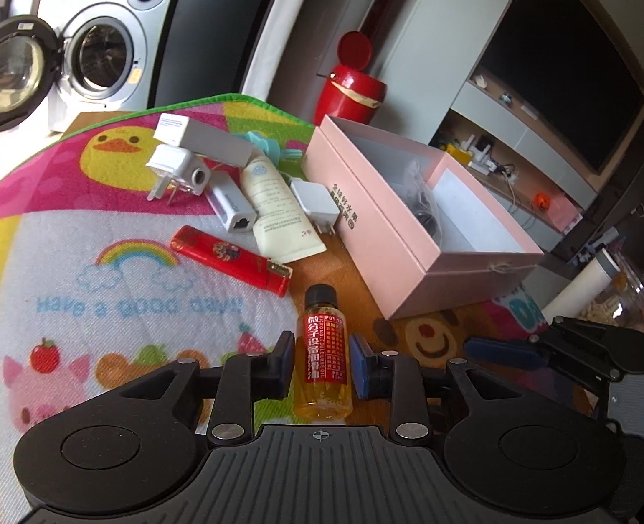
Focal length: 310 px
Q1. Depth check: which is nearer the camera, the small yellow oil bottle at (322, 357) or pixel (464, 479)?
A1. pixel (464, 479)

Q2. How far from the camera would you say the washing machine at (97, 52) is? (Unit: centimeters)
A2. ~86.0cm

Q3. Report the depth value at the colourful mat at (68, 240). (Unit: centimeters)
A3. ~15.3cm

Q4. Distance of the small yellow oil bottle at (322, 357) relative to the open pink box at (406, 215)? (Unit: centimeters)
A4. ~11.8cm

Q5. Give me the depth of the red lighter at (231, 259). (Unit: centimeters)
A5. ~19.1cm

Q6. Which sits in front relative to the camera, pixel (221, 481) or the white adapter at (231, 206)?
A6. pixel (221, 481)

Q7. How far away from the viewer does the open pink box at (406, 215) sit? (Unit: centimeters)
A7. ~20.2cm

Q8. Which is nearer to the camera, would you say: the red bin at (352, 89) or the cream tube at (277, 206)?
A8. the cream tube

